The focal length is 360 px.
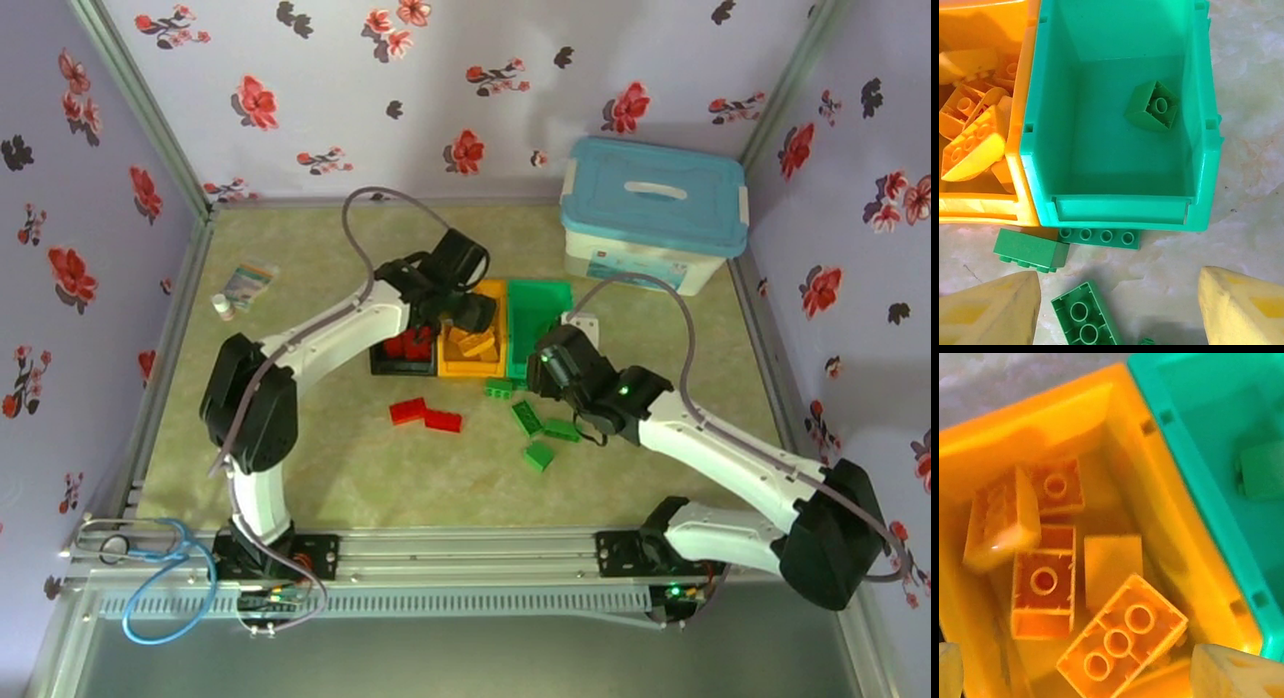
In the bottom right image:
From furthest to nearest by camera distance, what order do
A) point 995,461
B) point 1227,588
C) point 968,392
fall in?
1. point 968,392
2. point 995,461
3. point 1227,588

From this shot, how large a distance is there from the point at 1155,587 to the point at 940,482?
0.14 metres

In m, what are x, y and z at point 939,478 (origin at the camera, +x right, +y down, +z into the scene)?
(-0.085, -0.023, 0.170)

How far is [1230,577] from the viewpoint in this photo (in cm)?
16.1

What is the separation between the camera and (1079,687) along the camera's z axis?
6.83 inches

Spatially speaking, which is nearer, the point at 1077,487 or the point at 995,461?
the point at 995,461

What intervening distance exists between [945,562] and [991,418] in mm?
68

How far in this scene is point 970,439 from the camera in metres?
0.16

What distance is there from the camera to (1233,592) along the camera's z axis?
0.16 metres

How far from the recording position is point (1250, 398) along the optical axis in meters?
0.26

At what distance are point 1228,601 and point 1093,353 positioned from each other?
0.19 m

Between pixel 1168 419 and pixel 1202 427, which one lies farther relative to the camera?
pixel 1202 427

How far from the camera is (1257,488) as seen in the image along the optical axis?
0.767 ft

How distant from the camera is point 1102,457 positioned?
23.6 cm

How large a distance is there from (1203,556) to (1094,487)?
9.7cm

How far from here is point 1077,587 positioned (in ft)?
0.67

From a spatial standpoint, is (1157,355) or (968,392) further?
(968,392)

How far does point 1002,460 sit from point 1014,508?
33mm

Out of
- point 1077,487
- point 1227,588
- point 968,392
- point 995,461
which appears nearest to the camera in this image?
point 1227,588

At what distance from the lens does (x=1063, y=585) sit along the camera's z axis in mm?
185

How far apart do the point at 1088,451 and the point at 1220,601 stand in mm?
122

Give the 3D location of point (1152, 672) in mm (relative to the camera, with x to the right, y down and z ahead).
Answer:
(23, 84, 208)

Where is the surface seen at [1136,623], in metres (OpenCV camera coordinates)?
(0.012, 0.047, 0.173)
